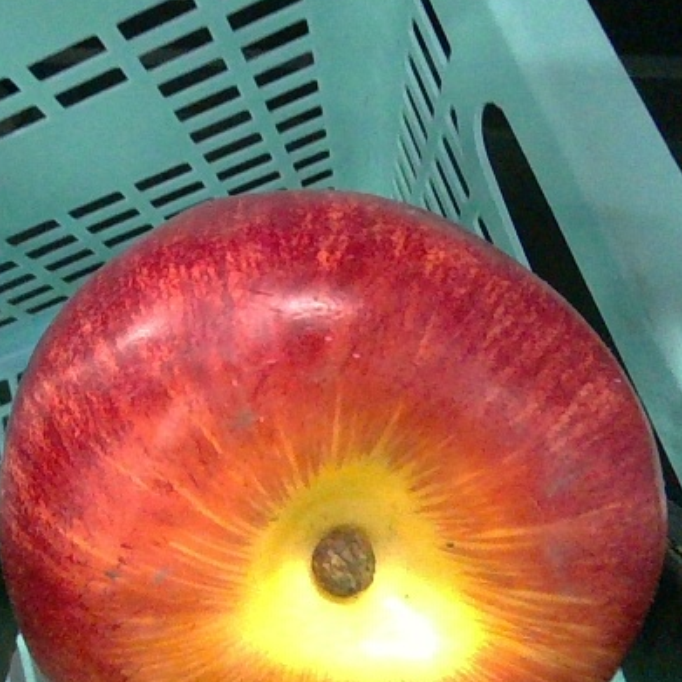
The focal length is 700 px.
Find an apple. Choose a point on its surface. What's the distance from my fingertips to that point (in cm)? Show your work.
Where the fingertips would meet: at (306, 476), depth ≈ 10.0 cm
Apple: at (330, 478), depth ≈ 6.7 cm
Forward = object depth − fingertip depth = 6.7 − 10.0 = -3.3 cm
Right of the fingertips ≈ 0.0 cm
Down from the fingertips ≈ -0.7 cm
Straight-line distance = √(forward² + right² + down²) = √((-3.3)² + 0.0² + (-0.7)²) = 3.4 cm
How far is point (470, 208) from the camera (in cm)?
20.3
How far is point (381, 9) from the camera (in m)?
0.208
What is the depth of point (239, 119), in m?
0.259
